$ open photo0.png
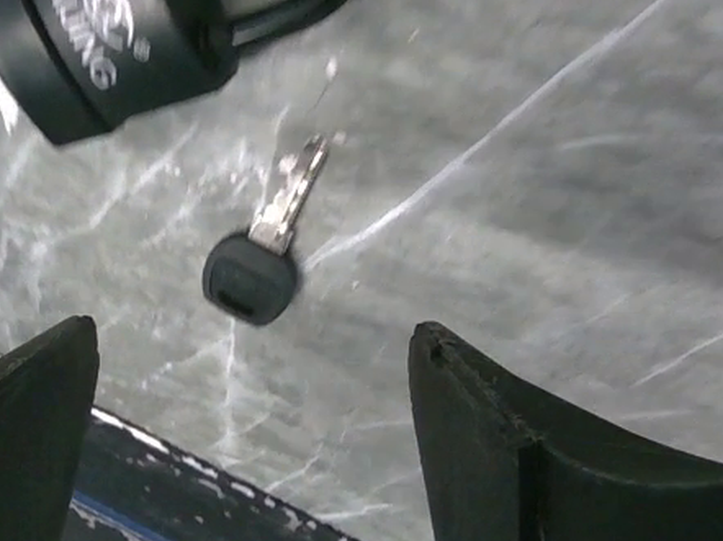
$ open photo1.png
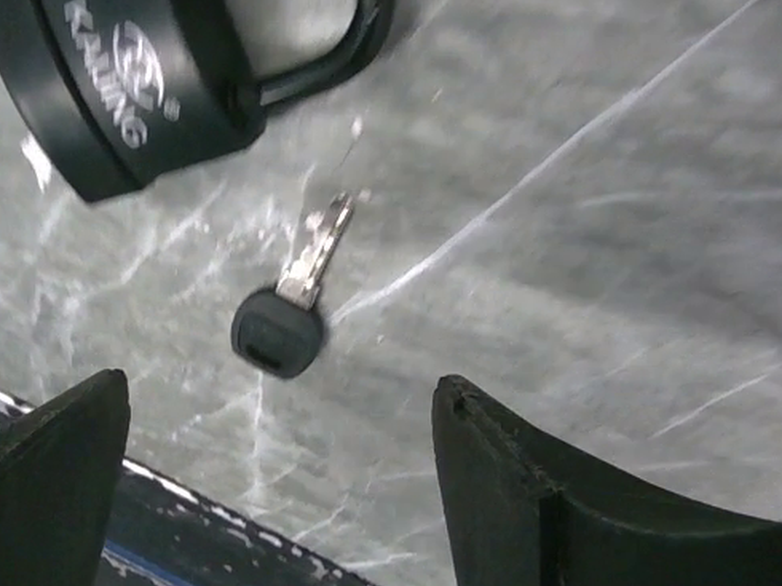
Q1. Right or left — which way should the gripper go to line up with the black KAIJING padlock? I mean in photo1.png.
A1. left

